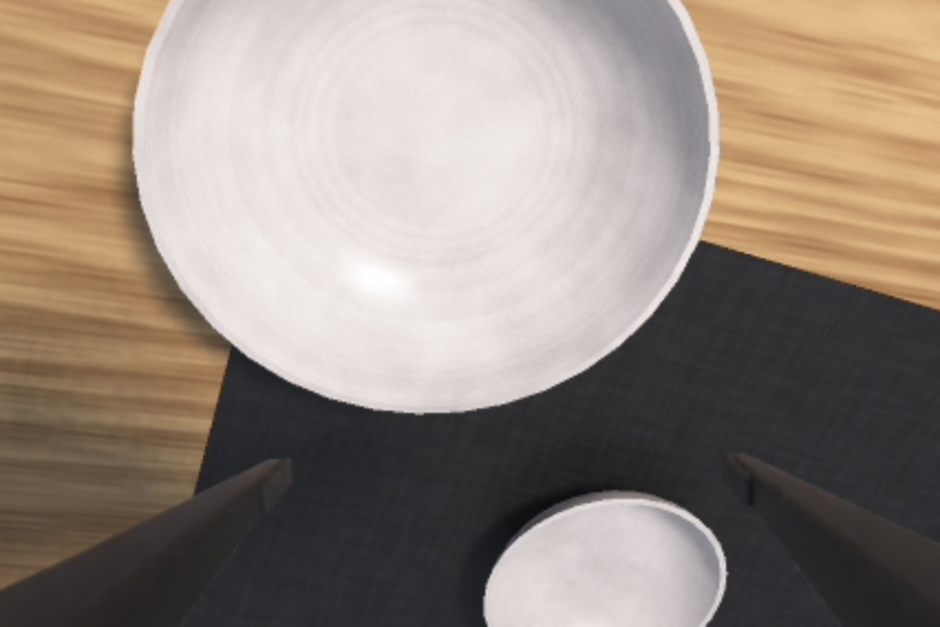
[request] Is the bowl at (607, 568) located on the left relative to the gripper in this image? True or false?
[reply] False
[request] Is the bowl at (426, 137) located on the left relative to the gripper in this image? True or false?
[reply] True
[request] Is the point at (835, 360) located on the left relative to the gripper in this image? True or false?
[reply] False
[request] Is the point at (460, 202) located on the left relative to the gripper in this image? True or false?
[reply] True
